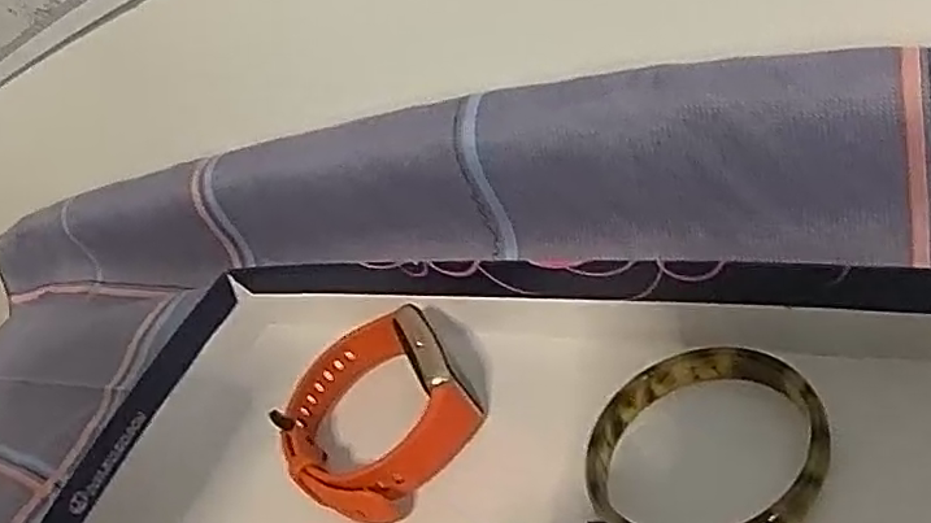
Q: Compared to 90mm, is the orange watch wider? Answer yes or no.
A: no
